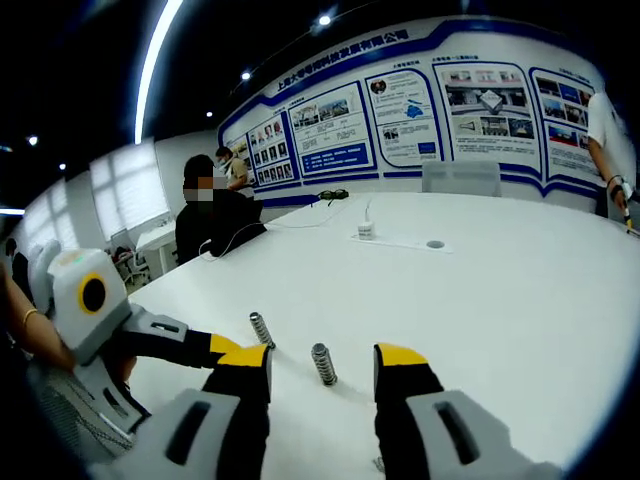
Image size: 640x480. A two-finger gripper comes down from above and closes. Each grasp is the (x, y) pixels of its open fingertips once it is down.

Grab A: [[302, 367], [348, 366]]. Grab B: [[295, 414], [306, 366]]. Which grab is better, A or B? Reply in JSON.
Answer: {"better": "A", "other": "slips"}

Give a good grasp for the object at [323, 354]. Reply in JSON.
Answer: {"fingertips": [[305, 371], [344, 362]]}

